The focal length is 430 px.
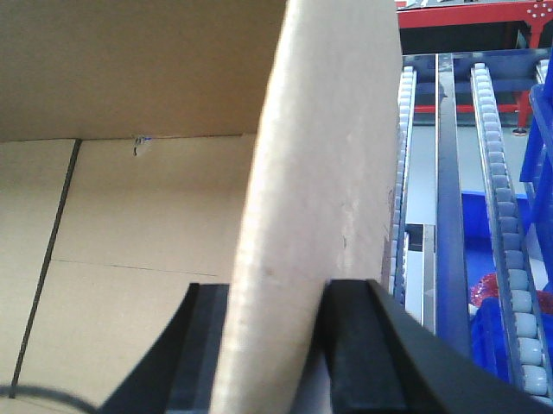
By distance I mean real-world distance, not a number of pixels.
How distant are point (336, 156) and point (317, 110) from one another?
0.062 ft

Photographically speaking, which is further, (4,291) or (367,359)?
(4,291)

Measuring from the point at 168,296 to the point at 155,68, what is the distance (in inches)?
7.14

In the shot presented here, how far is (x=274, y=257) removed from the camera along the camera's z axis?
80mm

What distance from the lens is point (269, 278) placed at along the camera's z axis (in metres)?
0.078

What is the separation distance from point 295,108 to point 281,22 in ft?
0.536

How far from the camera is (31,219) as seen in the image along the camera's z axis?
427mm

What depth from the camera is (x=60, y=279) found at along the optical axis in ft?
1.299

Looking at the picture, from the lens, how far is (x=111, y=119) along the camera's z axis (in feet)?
1.265

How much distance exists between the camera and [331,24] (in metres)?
0.115

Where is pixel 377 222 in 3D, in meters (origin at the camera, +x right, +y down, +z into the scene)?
(0.047, 0.013, 0.193)

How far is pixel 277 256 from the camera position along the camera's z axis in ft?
0.267

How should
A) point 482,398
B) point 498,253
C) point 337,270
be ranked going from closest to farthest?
point 482,398 < point 337,270 < point 498,253

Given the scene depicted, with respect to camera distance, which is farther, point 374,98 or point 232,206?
point 232,206

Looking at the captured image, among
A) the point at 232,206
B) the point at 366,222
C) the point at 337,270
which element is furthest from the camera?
the point at 232,206

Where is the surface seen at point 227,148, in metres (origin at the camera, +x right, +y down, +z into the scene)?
(-0.043, -0.041, 0.387)

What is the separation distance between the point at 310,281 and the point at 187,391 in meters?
0.037

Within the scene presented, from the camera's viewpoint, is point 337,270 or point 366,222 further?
point 366,222

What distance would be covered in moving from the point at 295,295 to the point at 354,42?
8.8 cm

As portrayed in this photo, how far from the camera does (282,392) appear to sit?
8.3 centimetres

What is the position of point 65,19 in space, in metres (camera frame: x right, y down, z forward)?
(-0.127, -0.106, 0.258)

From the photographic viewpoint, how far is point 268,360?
7.7 cm

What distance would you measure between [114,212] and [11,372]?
166mm
